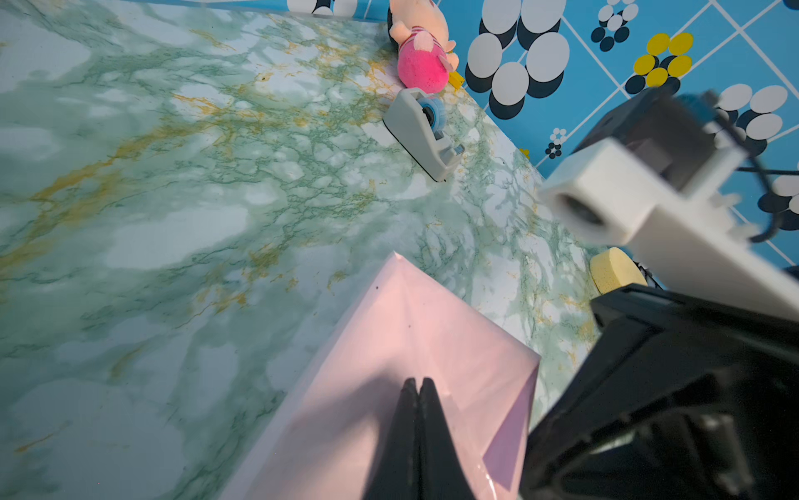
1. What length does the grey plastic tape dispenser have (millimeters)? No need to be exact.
114 mm
